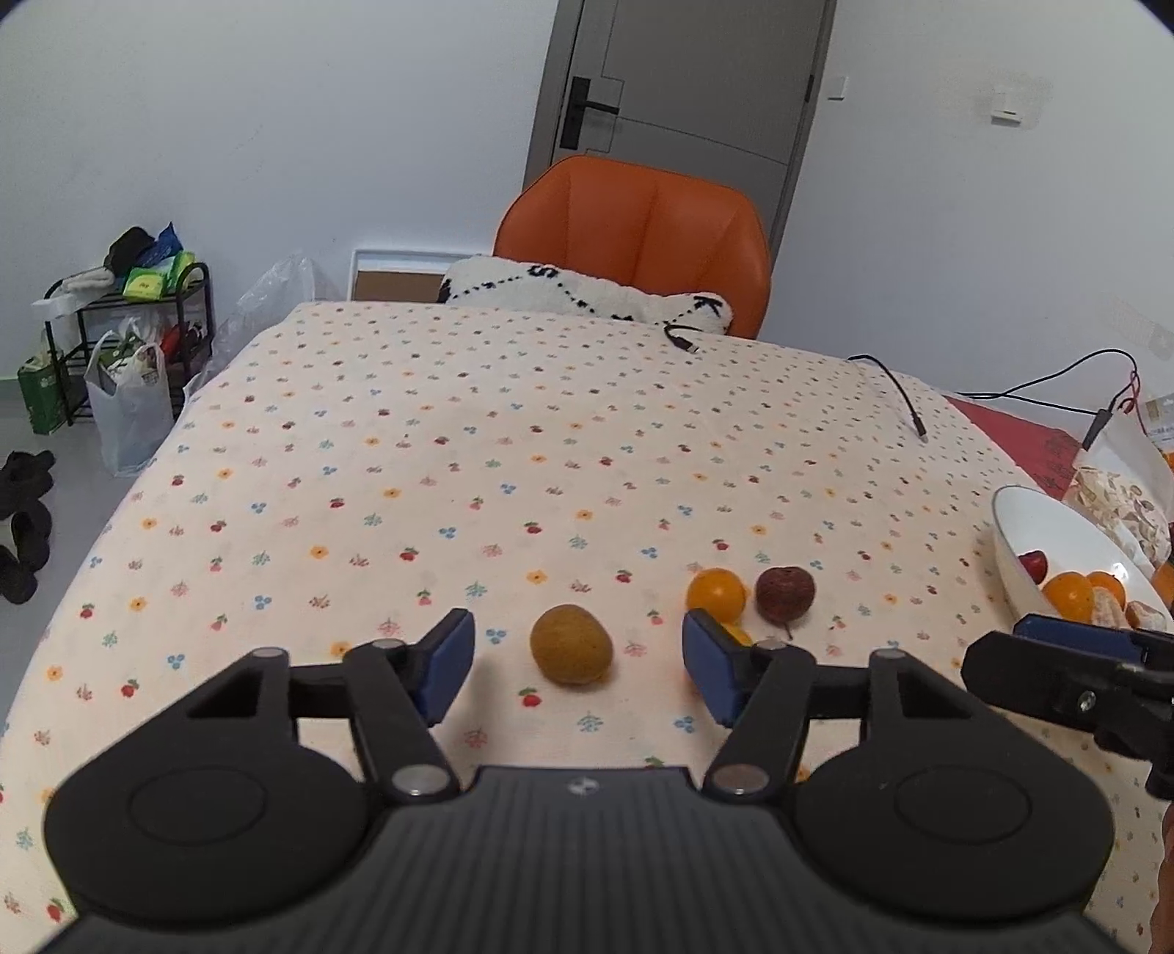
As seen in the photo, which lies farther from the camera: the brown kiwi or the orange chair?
The orange chair, it's more distant.
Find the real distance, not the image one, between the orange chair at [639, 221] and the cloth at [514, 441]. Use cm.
Approximately 75.7 cm.
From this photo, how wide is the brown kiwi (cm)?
Somewhere near 2.5 cm.
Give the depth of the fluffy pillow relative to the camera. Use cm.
The fluffy pillow sits about 83.1 cm away.
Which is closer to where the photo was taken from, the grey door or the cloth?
The cloth, by the look of it.
